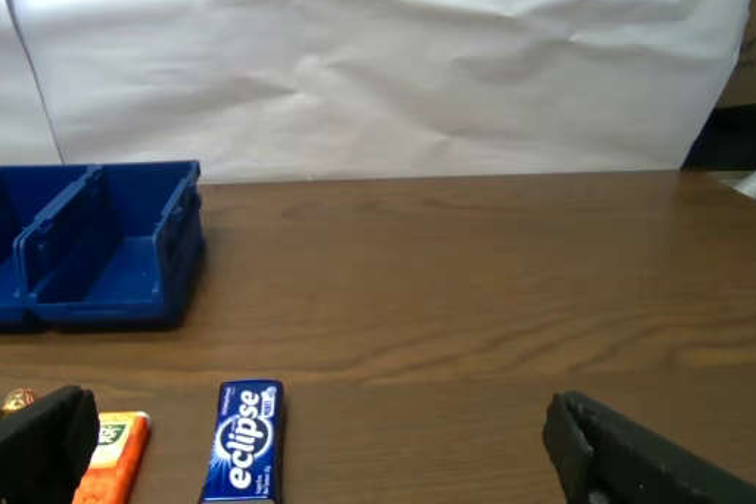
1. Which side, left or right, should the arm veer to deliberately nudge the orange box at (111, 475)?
left
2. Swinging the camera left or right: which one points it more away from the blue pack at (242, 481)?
right
